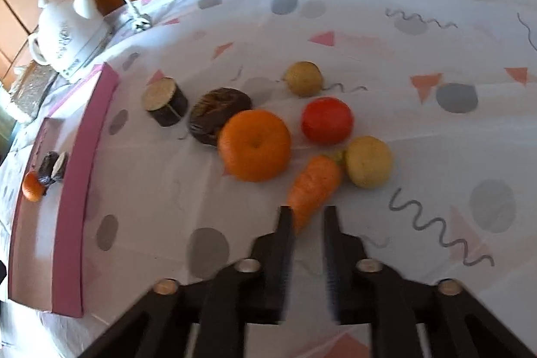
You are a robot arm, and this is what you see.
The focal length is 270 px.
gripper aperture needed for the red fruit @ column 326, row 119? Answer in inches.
1.2 in.

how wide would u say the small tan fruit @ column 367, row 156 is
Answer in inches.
1.0 in.

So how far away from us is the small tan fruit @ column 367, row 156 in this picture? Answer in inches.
5.1 in.

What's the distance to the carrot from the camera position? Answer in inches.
5.1 in.

